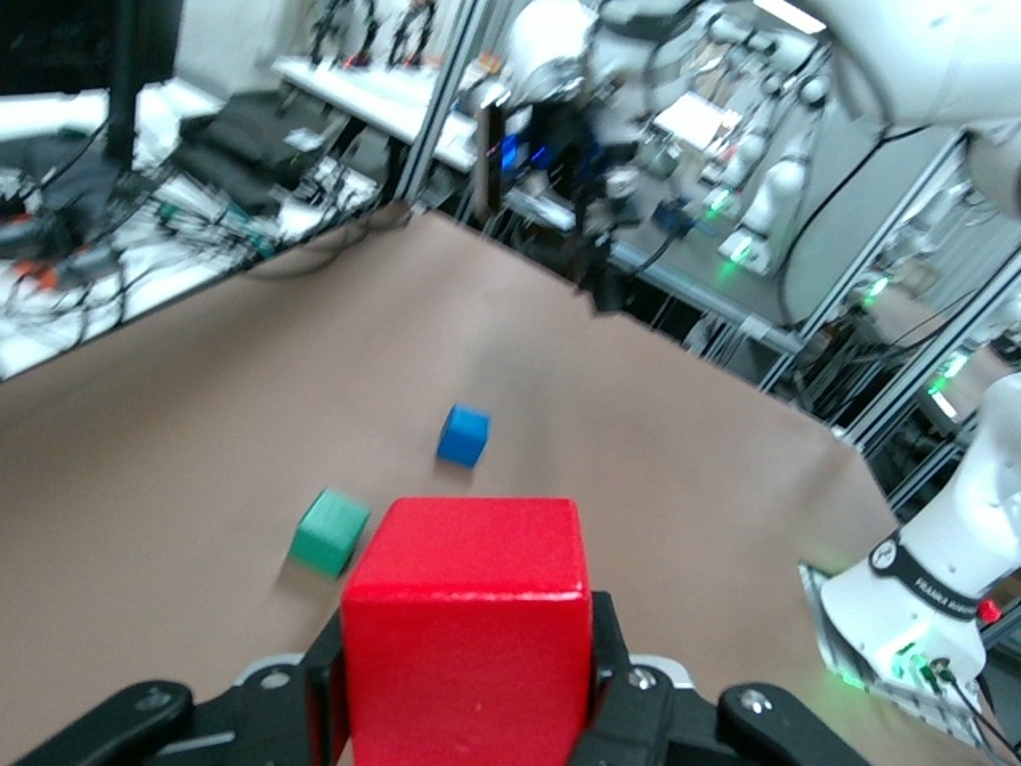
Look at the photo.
Suppose the red block at pixel (466, 602) were placed in the blue cube at pixel (466, 430)'s spot. Would it appear larger in the camera image than it does now?
no

Suppose one were moved onto the camera's line of sight to the other, both keeping their distances. Which of the blue cube at pixel (466, 430) or the red block at pixel (466, 602) would be blocked?
the blue cube

